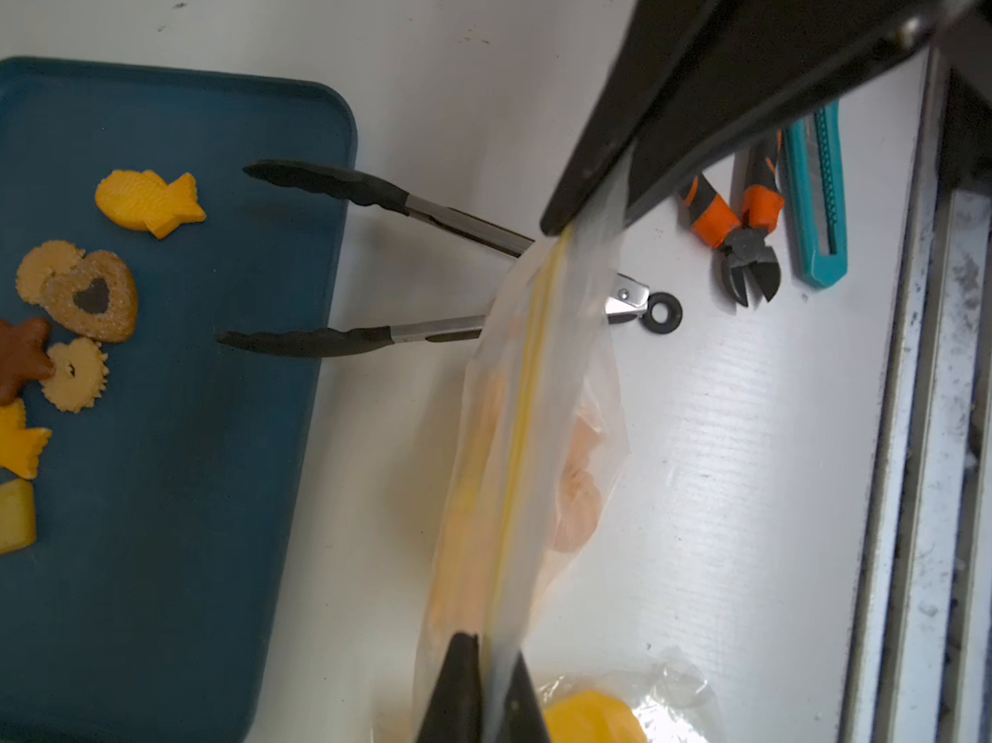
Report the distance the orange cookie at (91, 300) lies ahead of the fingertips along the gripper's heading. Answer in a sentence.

Only counting the approach direction, the orange cookie at (91, 300) is forward of the fingertip plane by 20.3cm.

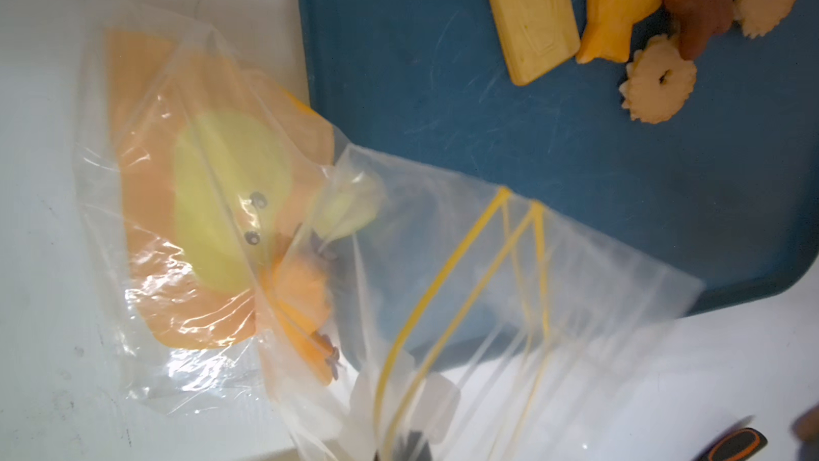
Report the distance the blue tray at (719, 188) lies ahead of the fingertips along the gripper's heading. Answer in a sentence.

Only counting the approach direction, the blue tray at (719, 188) is forward of the fingertip plane by 16.0cm.

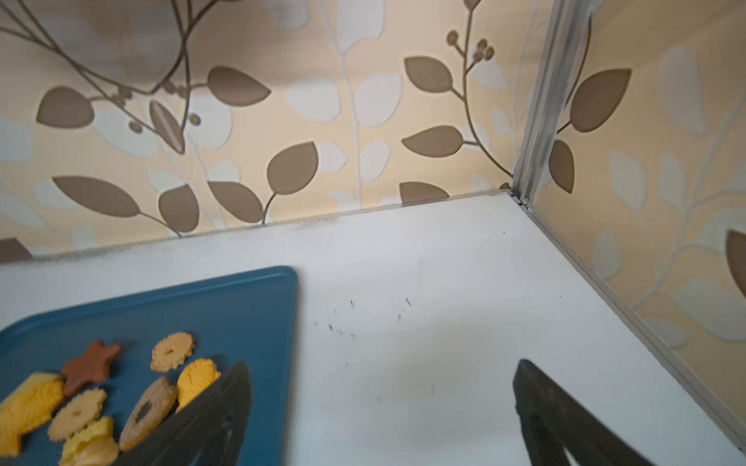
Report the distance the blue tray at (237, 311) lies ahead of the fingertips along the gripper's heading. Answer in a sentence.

Only counting the approach direction, the blue tray at (237, 311) is forward of the fingertip plane by 19.4cm.

